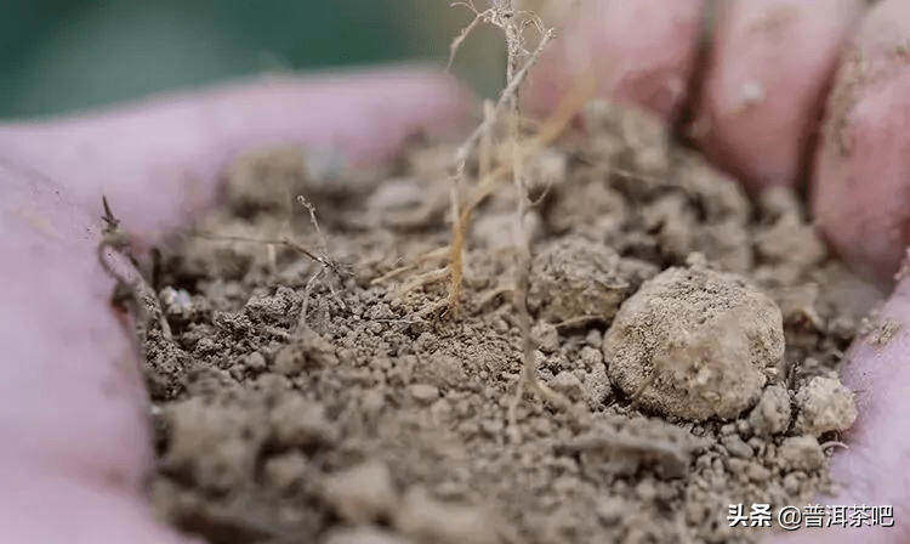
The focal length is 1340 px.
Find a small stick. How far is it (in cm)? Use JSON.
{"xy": [136, 284], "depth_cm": 14.4}
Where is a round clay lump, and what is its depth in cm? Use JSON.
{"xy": [695, 344], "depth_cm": 13.9}
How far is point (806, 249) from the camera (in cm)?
17.4
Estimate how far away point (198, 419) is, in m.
0.122
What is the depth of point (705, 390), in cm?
13.9
